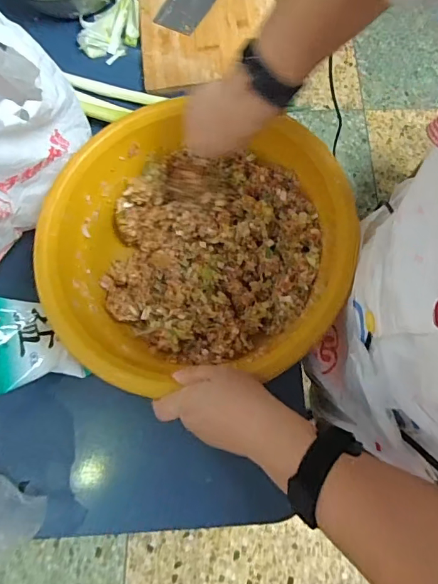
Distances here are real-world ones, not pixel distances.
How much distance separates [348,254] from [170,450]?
333 mm

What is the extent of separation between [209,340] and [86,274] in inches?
6.62

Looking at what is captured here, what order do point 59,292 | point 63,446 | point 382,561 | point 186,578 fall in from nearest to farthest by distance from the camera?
point 382,561 → point 59,292 → point 63,446 → point 186,578

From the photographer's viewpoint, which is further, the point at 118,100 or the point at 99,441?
the point at 118,100

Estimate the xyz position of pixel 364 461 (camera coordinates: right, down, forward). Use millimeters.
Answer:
(112, 123, 360)

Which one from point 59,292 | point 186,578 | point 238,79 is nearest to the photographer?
point 238,79

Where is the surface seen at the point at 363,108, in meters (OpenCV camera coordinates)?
(0.507, -0.645, 1.436)

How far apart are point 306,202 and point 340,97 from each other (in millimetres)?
1115

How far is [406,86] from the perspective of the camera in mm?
1430

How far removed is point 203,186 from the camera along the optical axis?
578mm

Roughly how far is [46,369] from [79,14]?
22.98 inches

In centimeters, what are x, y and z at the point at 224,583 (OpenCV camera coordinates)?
(2.4, 65.7, 120.6)

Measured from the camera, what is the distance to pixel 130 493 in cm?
58.2

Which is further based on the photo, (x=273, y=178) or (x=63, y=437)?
(x=63, y=437)

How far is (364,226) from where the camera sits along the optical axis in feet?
1.575

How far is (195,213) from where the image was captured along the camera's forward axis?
1.962 feet

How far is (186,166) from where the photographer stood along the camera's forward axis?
1.938ft

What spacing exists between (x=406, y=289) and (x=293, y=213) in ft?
0.940

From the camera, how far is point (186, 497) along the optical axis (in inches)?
22.75

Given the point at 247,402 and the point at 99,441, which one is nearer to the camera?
the point at 247,402

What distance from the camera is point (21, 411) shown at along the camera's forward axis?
63.9cm

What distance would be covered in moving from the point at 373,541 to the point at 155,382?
23.2 centimetres

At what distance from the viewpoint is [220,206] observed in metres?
0.582
